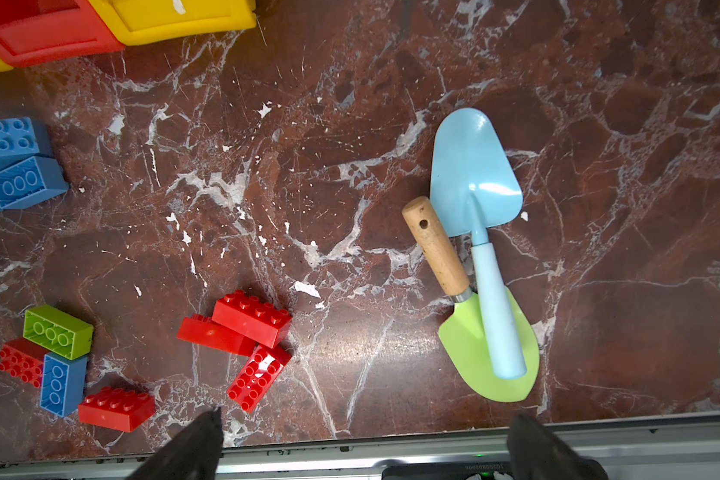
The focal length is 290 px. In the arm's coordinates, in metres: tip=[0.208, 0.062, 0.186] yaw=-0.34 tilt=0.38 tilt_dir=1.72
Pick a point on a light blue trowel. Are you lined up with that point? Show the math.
Light blue trowel: pixel (478, 176)
Where the gripper would land: (393, 289)
Gap right in the picture ≈ 0.067 m
Gap up in the picture ≈ 0.092 m
Picture right, in the arm's axes = (cos(yaw), sin(yaw)) = (cos(-0.34), sin(-0.34)) = (0.943, -0.333)
Picture up, in the arm's axes = (-sin(yaw), cos(yaw)) = (0.333, 0.943)
Move = gap right × picture right + gap up × picture up = 0.067 × (0.943, -0.333) + 0.092 × (0.333, 0.943) = (0.094, 0.064) m
Goal = tip + move = (0.208, 0.062) + (0.094, 0.064) = (0.302, 0.126) m
Length of the move = √(0.094² + 0.064²) = 0.114 m
Lined up (within 0.02 m)? 0.114 ≥ 0.02, so no
